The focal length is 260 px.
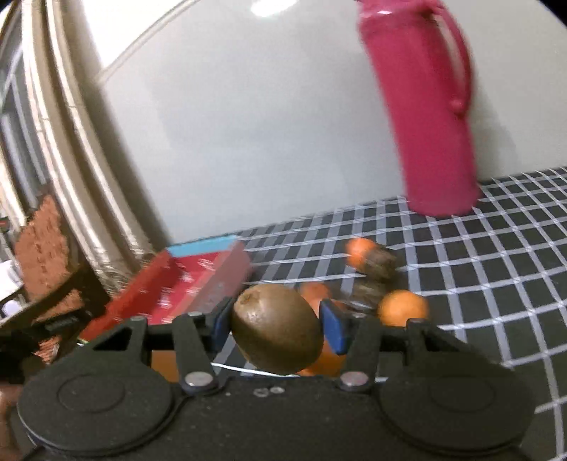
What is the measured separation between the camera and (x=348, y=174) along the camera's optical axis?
465 millimetres

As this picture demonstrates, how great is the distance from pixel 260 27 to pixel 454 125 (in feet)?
1.23

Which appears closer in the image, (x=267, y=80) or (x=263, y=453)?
(x=263, y=453)

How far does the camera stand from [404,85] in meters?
0.26

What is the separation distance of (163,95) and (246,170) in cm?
28.1

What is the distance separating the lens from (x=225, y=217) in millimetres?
626

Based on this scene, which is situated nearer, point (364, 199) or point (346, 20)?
point (346, 20)

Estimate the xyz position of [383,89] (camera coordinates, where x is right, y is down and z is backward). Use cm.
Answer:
(14.6, -20.5, -29.3)

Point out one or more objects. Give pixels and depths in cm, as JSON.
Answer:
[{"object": "brown kiwi", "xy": [276, 333], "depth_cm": 10.9}, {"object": "red box", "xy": [167, 294], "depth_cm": 42.7}, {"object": "tall pink thermos", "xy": [425, 117], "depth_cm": 26.7}, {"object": "black grid tablecloth", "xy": [496, 248], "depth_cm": 22.1}]

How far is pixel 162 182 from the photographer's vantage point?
25.39 inches

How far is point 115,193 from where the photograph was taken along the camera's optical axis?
629mm

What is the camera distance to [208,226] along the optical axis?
0.66 meters

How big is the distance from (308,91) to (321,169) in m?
0.15

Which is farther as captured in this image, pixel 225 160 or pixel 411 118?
pixel 225 160

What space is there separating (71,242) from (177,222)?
43.6 cm

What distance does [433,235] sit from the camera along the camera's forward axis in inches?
11.64

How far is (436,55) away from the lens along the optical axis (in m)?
0.22

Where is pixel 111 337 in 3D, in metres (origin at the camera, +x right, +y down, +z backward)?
(-0.056, 0.033, -0.072)
